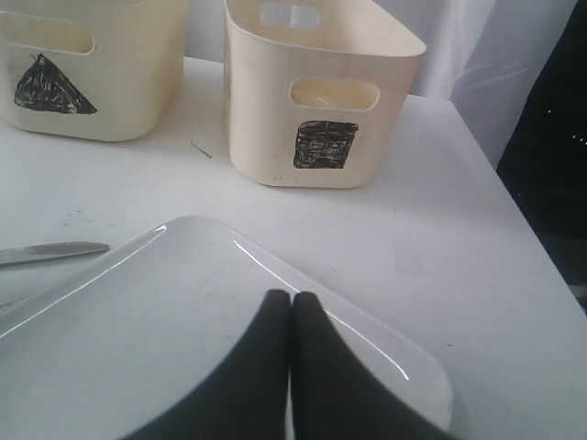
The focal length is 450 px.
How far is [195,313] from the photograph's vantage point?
0.972 feet

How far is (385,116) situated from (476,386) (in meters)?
0.213

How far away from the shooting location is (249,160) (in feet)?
1.354

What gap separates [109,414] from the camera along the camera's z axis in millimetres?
237

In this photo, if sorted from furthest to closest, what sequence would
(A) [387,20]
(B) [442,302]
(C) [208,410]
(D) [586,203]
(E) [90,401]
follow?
(D) [586,203] → (A) [387,20] → (B) [442,302] → (E) [90,401] → (C) [208,410]

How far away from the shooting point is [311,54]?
0.322m

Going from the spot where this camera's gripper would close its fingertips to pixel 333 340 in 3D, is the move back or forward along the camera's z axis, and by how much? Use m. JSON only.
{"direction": "back", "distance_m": 0.028}

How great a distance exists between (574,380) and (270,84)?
0.295 meters

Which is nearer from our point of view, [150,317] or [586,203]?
[150,317]

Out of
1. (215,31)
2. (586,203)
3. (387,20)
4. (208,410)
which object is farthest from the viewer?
(586,203)

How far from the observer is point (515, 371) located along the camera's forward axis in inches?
11.83

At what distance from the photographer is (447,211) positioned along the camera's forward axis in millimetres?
445

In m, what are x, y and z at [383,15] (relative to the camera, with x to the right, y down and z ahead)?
(0.090, -0.186, 0.448)

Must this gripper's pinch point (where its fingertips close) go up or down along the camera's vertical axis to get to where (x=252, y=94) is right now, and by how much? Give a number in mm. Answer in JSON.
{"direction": "up", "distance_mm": 118}

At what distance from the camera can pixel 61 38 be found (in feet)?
1.409

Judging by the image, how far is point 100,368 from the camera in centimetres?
25.7

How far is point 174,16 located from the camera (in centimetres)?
44.1

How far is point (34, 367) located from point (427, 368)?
0.752 feet

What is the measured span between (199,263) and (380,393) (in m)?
0.273

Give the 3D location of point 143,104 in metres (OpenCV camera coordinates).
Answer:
(-0.141, -0.095, 0.432)

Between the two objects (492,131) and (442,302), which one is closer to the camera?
(442,302)

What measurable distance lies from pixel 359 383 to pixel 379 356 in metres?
0.228

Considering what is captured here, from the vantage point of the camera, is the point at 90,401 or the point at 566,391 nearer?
the point at 90,401

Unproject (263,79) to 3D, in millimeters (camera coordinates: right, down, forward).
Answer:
(-22, -95, 344)

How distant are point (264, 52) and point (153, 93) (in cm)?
15.9

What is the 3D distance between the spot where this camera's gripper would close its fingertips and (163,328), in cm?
18.8

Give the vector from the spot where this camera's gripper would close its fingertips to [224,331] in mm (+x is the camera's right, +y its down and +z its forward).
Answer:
(-43, 49, 168)
